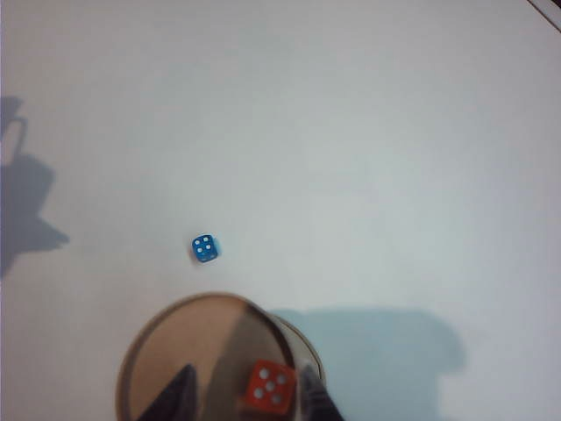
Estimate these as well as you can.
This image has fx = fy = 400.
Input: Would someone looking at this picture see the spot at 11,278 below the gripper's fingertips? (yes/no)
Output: No.
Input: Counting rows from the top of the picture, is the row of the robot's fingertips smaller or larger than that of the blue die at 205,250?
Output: The row number is larger for the robot's fingertips.
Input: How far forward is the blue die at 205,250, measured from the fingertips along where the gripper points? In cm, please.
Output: 11.1 centimetres ahead.
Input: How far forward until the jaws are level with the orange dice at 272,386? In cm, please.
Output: 0.8 centimetres more.
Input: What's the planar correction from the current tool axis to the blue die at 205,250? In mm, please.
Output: Move the gripper 37 millimetres left and 51 millimetres down.
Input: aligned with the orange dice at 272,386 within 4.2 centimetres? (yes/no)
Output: Yes
